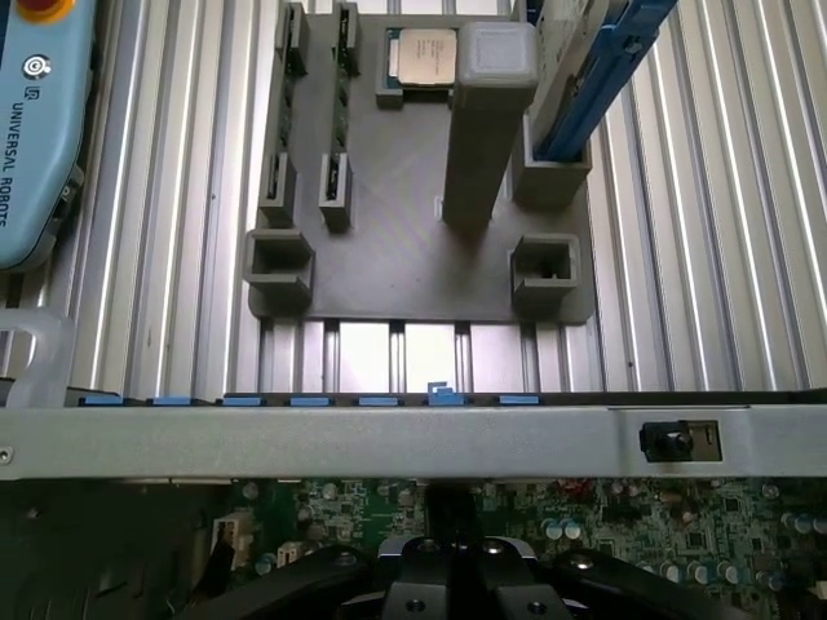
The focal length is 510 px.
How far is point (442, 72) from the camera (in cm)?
32.8
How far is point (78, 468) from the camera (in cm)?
12.3
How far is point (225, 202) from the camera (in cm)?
33.3
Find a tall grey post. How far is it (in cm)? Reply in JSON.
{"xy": [495, 87], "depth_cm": 18.5}
